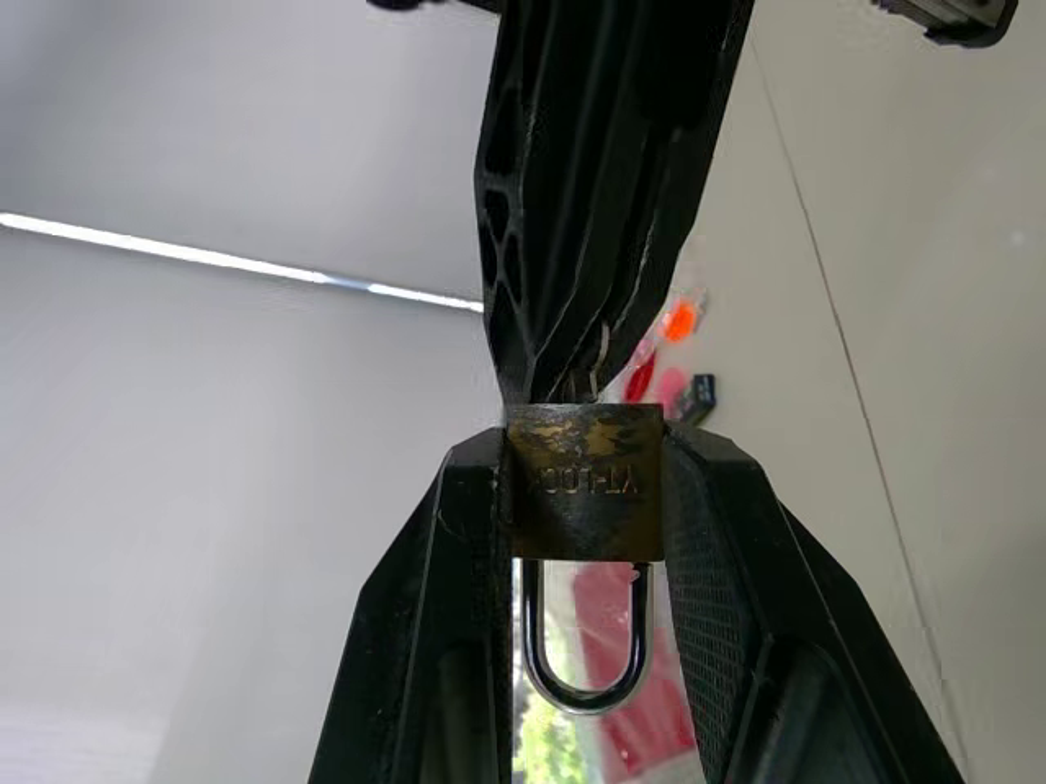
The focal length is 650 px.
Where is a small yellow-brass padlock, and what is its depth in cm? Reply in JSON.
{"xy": [584, 484], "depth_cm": 9.5}
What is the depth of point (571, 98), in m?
0.09
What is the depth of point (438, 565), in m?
0.07
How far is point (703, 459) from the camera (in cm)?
7.9
